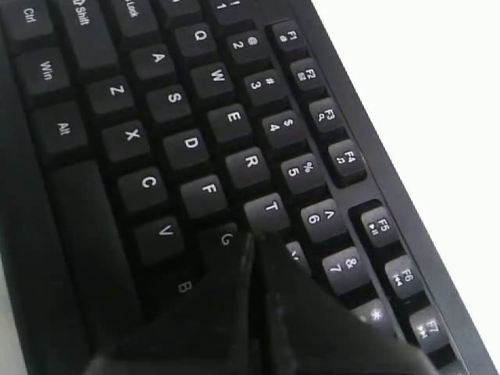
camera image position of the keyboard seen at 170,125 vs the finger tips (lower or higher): higher
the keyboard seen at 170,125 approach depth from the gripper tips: 1.6 in
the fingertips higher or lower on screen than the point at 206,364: higher
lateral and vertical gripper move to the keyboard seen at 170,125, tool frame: left 1.2 in; up 1.5 in
